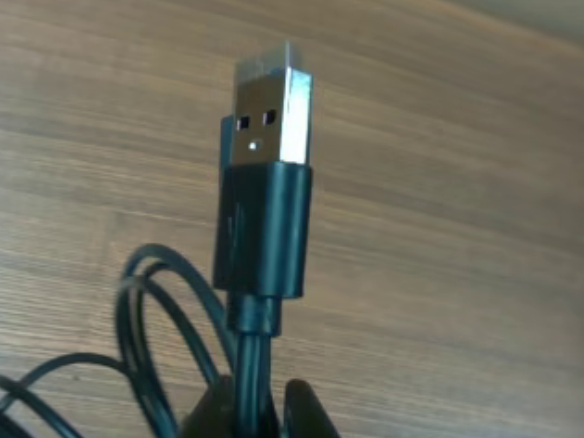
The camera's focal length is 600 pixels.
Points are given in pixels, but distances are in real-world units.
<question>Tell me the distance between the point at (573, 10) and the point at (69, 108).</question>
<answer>48.3 centimetres.</answer>
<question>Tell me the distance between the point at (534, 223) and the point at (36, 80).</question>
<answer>41.0 centimetres.</answer>
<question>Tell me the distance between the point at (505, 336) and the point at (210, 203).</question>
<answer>24.3 centimetres.</answer>
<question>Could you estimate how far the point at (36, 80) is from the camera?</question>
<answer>41.5 centimetres.</answer>
